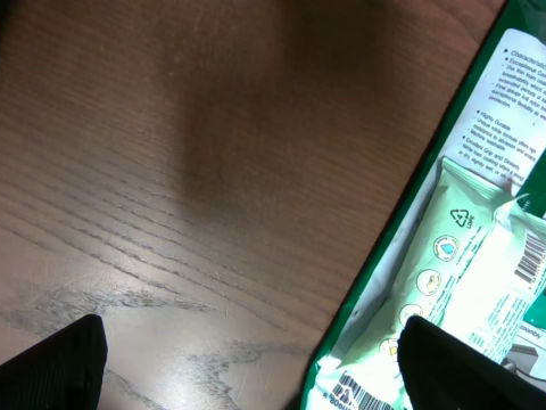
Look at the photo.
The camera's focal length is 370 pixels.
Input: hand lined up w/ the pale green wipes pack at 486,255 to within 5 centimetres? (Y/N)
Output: N.
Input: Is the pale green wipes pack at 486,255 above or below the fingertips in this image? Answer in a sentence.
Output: The pale green wipes pack at 486,255 appears above the fingertips in the image.
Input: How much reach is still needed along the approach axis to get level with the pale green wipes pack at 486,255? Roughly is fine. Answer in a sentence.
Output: Depth-wise, along the approach, the pale green wipes pack at 486,255 lies in front of the fingers by 3 inches.
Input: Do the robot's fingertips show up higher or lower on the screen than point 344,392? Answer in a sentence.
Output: In the image, the robot's fingertips appear higher than point 344,392.
